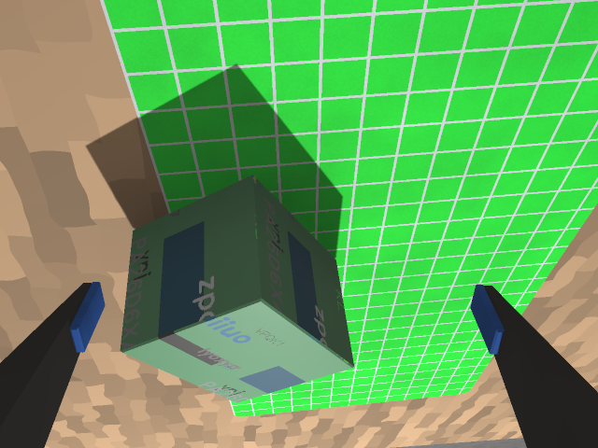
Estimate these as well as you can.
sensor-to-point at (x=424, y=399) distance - 514 mm
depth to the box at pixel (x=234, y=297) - 208 mm
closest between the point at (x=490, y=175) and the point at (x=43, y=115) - the point at (x=43, y=115)
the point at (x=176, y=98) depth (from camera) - 203 mm
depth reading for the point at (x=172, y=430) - 511 mm
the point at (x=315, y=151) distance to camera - 233 mm
